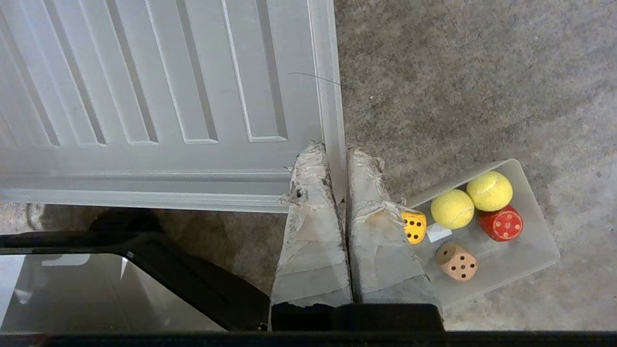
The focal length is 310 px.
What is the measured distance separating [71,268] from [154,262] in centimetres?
8.2

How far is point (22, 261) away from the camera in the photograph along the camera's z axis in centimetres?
33.0

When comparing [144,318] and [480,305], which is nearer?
[144,318]

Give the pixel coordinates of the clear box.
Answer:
(540,251)

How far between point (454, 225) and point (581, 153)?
0.894 feet

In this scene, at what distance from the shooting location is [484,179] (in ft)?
1.623

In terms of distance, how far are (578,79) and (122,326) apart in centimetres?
76.9

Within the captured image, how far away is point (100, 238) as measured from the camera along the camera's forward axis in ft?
1.182

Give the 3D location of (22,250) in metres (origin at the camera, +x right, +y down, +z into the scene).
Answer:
(-0.310, 0.080, 0.333)

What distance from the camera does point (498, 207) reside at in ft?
1.645

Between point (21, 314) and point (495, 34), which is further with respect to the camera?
point (495, 34)

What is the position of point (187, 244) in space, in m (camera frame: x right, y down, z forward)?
(-0.232, 0.130, 0.592)

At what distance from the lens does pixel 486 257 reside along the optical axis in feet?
1.826

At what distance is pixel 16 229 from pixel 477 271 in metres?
0.874

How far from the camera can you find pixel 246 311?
1.352ft

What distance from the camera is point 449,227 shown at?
0.512 metres

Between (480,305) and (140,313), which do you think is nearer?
(140,313)

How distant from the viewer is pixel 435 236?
564mm
